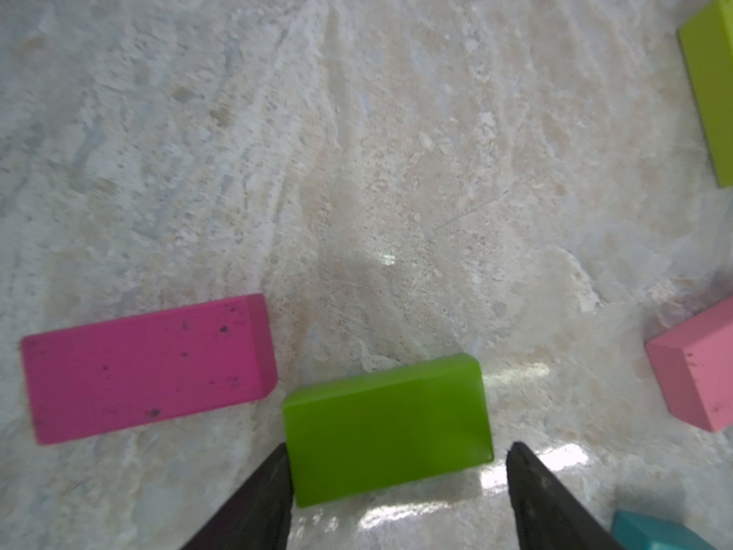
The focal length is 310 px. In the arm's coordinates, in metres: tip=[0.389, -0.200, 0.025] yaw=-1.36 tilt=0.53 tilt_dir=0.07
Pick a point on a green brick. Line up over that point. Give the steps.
Green brick: at (378, 430)
Spot straight below the gripper: (403, 454)
Error right in the picture ~ -0.008 m
Error up in the picture ~ 0.009 m
Picture right, in the arm's axes = (cos(yaw), sin(yaw)) = (cos(-1.36), sin(-1.36)) = (0.209, -0.978)
Picture up, in the arm's axes = (-sin(yaw), cos(yaw)) = (0.978, 0.209)
Move = error right * picture right + error up * picture up = -0.008 * (0.209, -0.978) + 0.009 * (0.978, 0.209) = (0.007, 0.010) m
Goal = tip + move = (0.389, -0.200) + (0.007, 0.010) = (0.396, -0.190) m
Distance to move = sqrt(0.007**2 + 0.010**2) = 0.012 m
Already lined up (within 0.02 m)? 0.012 < 0.02, so yes
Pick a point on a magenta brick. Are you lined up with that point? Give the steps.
Magenta brick: at (133, 371)
Spot straight below the gripper: (403, 454)
Error right in the picture ~ -0.075 m
Error up in the picture ~ 0.027 m
Picture right, in the arm's axes = (cos(yaw), sin(yaw)) = (cos(-1.36), sin(-1.36)) = (0.209, -0.978)
Picture up, in the arm's axes = (-sin(yaw), cos(yaw)) = (0.978, 0.209)
Move = error right * picture right + error up * picture up = -0.075 * (0.209, -0.978) + 0.027 * (0.978, 0.209) = (0.011, 0.079) m
Goal = tip + move = (0.389, -0.200) + (0.011, 0.079) = (0.400, -0.121) m
Distance to move = sqrt(0.011**2 + 0.079**2) = 0.080 m
Lined up (within 0.02 m)? 0.080 >= 0.02, so no
